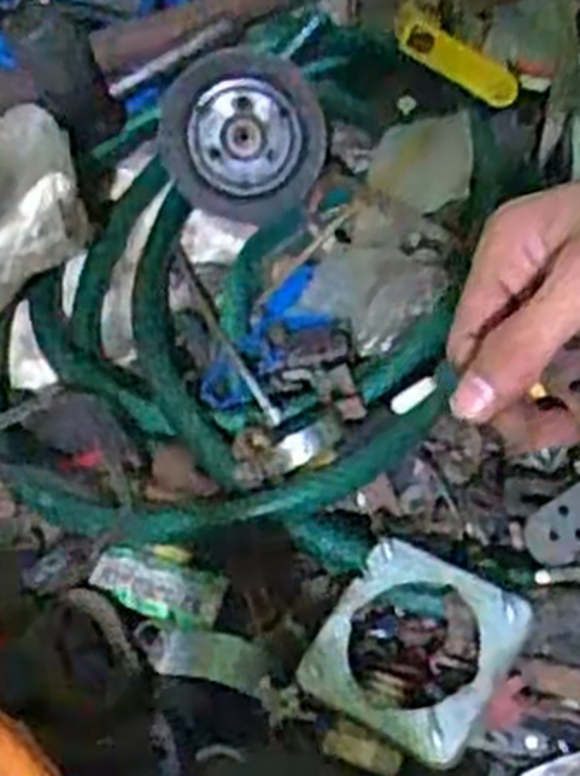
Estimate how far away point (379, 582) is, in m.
0.568
